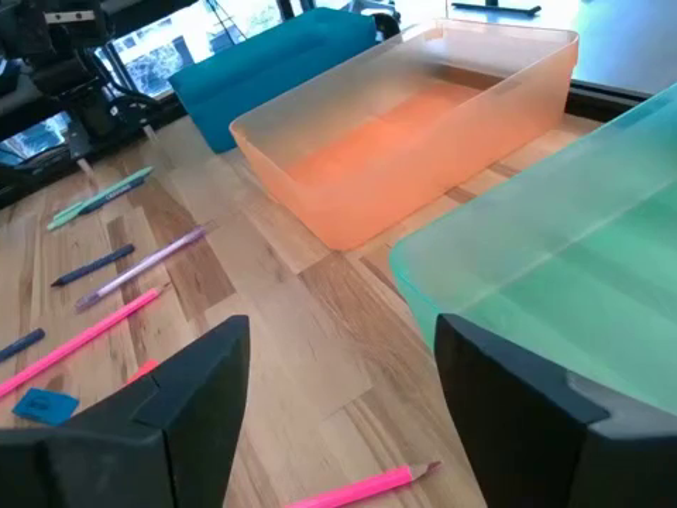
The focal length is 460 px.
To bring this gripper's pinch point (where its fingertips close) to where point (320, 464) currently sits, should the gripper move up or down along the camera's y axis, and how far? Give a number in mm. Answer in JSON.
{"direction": "down", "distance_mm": 90}

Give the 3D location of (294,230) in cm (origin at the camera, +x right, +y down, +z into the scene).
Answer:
(-3.9, -2.0, 39.3)

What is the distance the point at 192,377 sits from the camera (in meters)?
0.07

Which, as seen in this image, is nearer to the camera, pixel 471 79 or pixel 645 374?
pixel 645 374

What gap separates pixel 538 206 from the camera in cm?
27.2

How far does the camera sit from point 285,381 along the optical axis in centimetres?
27.9

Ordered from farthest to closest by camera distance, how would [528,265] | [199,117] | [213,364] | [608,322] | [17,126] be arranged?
[17,126], [199,117], [528,265], [608,322], [213,364]

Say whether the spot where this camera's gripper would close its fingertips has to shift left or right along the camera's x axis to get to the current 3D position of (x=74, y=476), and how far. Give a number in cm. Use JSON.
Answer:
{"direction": "left", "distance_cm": 2.5}

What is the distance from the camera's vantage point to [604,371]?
0.23 meters

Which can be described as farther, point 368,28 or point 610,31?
point 368,28

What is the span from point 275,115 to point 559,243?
28.9 cm

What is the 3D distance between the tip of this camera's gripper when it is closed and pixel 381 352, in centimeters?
17.4

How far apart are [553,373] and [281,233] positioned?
13.08 inches

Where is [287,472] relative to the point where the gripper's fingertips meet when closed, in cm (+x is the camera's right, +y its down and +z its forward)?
(-3.0, 9.5, 12.6)

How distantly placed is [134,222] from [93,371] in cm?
20.4

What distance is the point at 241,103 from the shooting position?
535 mm

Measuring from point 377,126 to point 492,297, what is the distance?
0.883ft

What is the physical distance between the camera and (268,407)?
268 mm

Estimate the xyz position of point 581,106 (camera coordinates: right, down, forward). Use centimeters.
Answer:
(20.3, -12.4, 39.7)

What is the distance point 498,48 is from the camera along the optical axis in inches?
17.44

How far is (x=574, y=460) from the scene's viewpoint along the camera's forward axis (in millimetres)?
63

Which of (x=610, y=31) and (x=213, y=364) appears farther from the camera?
(x=610, y=31)

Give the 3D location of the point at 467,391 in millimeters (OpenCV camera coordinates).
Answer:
(25, 27, 91)

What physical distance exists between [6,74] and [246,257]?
982mm

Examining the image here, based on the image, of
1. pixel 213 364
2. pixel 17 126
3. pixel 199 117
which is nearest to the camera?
pixel 213 364

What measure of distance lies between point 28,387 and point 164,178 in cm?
29.3

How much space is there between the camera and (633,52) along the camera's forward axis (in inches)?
17.64
